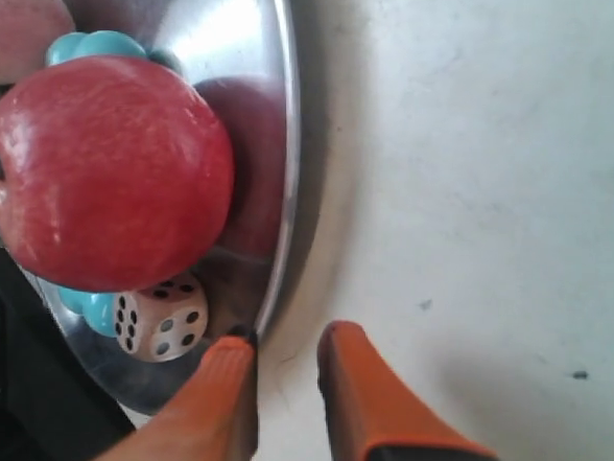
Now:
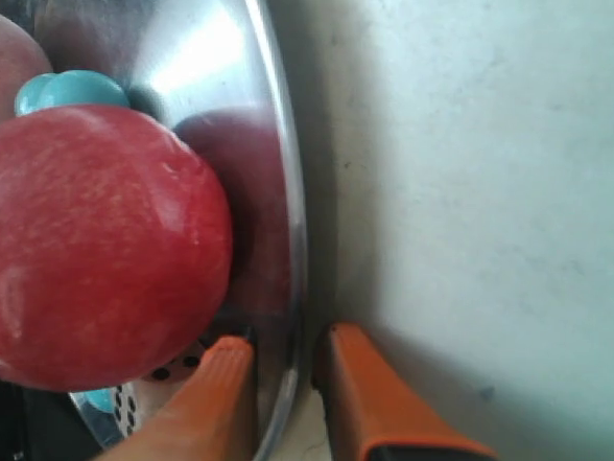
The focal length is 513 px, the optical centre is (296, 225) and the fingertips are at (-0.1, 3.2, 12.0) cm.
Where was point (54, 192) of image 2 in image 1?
[104, 118]
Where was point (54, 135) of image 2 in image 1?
[105, 74]
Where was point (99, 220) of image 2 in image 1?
[137, 144]
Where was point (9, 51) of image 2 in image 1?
[44, 8]
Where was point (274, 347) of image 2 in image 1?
[255, 284]
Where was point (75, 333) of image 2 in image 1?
[110, 231]
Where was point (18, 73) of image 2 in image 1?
[50, 29]
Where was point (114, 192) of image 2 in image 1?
[149, 125]
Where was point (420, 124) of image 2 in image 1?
[399, 99]
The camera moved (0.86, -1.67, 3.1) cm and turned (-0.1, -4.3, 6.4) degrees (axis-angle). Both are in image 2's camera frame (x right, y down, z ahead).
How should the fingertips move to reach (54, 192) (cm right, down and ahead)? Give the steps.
In image 1: (104, 118)
Lens distortion: small
Corrected for the turn = (104, 118) rotated by (0.1, 4.3, -6.4) degrees = (136, 139)
Parallax in x = 136 − 54 = 82 px
Pixels from centre = 136 − 296 = -160 px
Depth = (focal length × move right − pixels from centre × move ahead) / parallax = (513 × 0.86 − (-160) × 3.1) / 82 = (441.18 − (-496)) / 82 = 937.18 / 82 = 11.4 cm
Right of the camera = (x − centre x) × depth / focal length = (54 − 296) × 11.4 / 513 = -5.4 cm
Down from the camera = (y − centre y) × depth / focal length = (192 − 225) × 11.4 / 513 = -0.7 cm
From the fingertips = (right, down, depth) − fingertips = (-5.4, -0.7, 11.4) − (-0.1, 3.2, 12.0) = (-5.3, -3.9, -0.6) cm
Between the fingers? no
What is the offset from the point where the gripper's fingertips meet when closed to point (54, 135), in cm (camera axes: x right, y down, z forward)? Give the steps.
In image 1: (105, 74)
Lens distortion: small
Corrected for the turn = (105, 74) rotated by (0.1, 4.3, -6.4) degrees = (132, 96)
Parallax in x = 132 − 54 = 78 px
Pixels from centre = 132 − 296 = -164 px
Depth = (focal length × move right − pixels from centre × move ahead) / parallax = (513 × 0.86 − (-164) × 3.1) / 78 = (441.18 − (-508.4)) / 78 = 949.58 / 78 = 12.2 cm
Right of the camera = (x − centre x) × depth / focal length = (54 − 296) × 12.2 / 513 = -5.8 cm
Down from the camera = (y − centre y) × depth / focal length = (135 − 225) × 12.2 / 513 = -2.1 cm
From the fingertips = (right, down, depth) − fingertips = (-5.8, -2.1, 12.2) − (-0.1, 3.2, 12.0) = (-5.7, -5.3, 0.2) cm
Between the fingers? no
